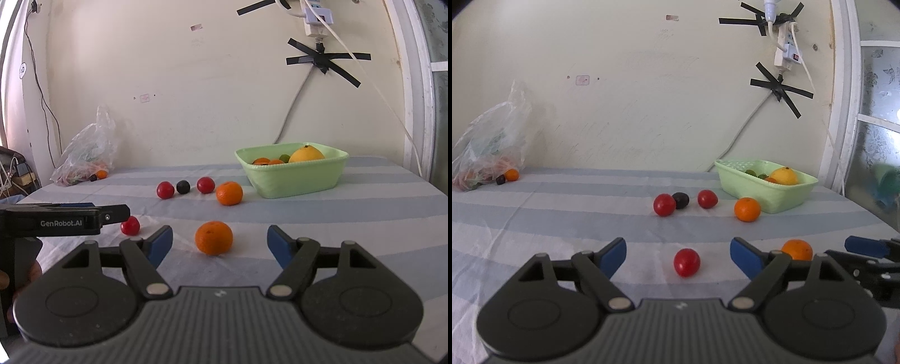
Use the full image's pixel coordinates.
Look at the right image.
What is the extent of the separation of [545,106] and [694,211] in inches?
16.99

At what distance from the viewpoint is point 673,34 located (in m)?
0.39

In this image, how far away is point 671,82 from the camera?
43.6 cm

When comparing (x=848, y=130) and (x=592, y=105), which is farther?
(x=848, y=130)

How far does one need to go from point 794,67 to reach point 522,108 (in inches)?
28.81

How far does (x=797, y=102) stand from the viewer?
0.51 m

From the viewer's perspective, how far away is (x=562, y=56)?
355 mm

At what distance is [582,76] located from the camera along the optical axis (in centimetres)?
38.8

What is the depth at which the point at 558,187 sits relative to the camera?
0.33 m

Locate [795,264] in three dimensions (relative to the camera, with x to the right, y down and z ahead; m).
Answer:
(0.054, 0.034, 0.084)

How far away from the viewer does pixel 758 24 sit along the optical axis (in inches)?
15.41

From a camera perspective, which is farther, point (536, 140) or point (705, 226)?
point (536, 140)

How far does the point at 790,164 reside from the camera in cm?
57.9

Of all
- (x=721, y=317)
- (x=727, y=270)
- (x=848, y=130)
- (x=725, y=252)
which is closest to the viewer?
(x=721, y=317)

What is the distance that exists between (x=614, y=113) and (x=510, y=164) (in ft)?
0.90

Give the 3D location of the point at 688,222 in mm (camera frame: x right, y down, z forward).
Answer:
(9, 39, 267)

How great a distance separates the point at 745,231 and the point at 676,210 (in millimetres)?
101
